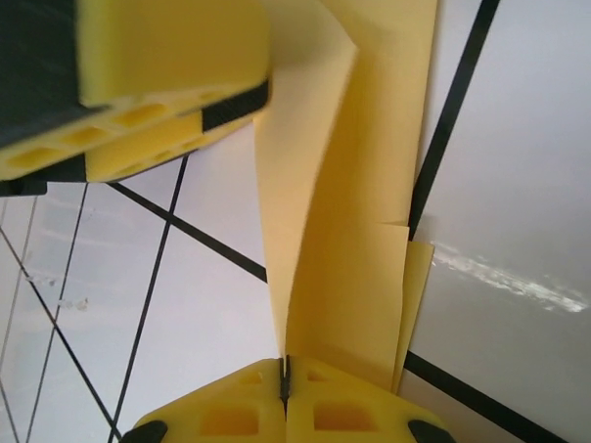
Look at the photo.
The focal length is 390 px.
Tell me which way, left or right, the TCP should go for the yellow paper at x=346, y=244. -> right
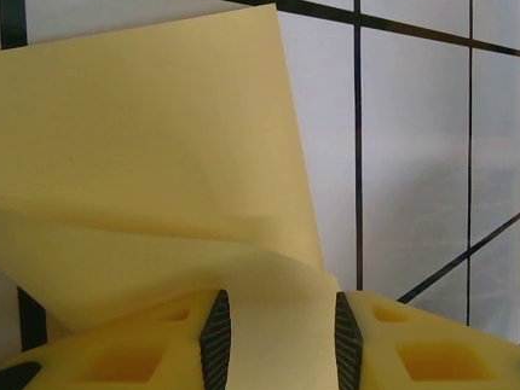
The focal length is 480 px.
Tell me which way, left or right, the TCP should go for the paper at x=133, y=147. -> left
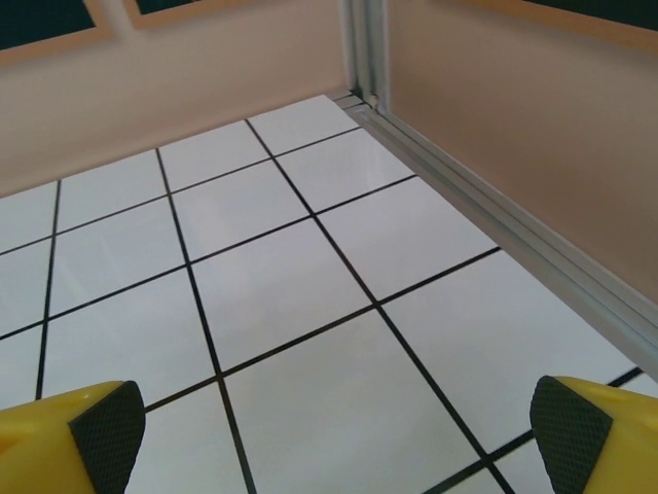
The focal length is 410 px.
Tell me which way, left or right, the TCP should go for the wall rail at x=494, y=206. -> right
